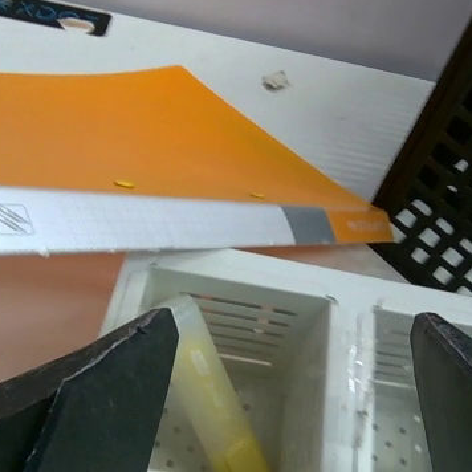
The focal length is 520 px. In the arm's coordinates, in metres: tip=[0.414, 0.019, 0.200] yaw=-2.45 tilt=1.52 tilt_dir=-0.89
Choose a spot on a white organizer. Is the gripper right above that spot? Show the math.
White organizer: pixel (312, 340)
Where the gripper would land: (247, 421)
Gap right in the image: about 0.023 m
Gap up in the image: about 0.033 m
Image right, in the arm's axes = (cos(yaw), sin(yaw)) = (cos(-2.45), sin(-2.45)) = (-0.770, -0.638)
Image up, in the arm's axes = (-sin(yaw), cos(yaw)) = (0.638, -0.770)
Move = gap right * image right + gap up * image up = 0.023 * (-0.770, -0.638) + 0.033 * (0.638, -0.770) = (0.003, -0.040) m
New position = tip + move = (0.414, 0.019) + (0.003, -0.040) = (0.417, -0.021) m
Length of the move = sqrt(0.003^2 + (-0.040)^2) = 0.040 m
Lined up (within 0.02 m)? 0.040 >= 0.02, so no
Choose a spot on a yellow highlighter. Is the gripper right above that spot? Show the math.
Yellow highlighter: pixel (203, 386)
Where the gripper would land: (247, 421)
Gap right in the image: about -0.020 m
Gap up in the image: about 0.007 m
Image right, in the arm's axes = (cos(yaw), sin(yaw)) = (cos(-2.45), sin(-2.45)) = (-0.770, -0.638)
Image up, in the arm's axes = (-sin(yaw), cos(yaw)) = (0.638, -0.770)
Move = gap right * image right + gap up * image up = -0.020 * (-0.770, -0.638) + 0.007 * (0.638, -0.770) = (0.020, 0.007) m
New position = tip + move = (0.414, 0.019) + (0.020, 0.007) = (0.434, 0.026) m
Length of the move = sqrt(0.020^2 + 0.007^2) = 0.021 m
Lined up (within 0.02 m)? 0.021 >= 0.02, so no
